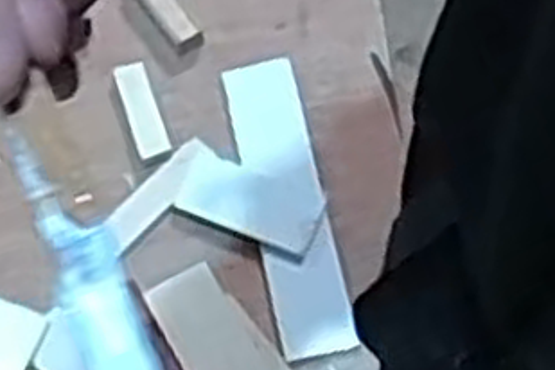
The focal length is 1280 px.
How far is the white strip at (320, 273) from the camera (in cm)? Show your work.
Edge pixels: (255, 65), (324, 358)
Actual span ≈ 18.0 cm
Span in the image = sqrt((324 - 255)^2 + (358 - 65)^2) = 301 px
Depth = focal length * actual span / span in the image = 1280 * 18.0 / 301 = 76.5 cm
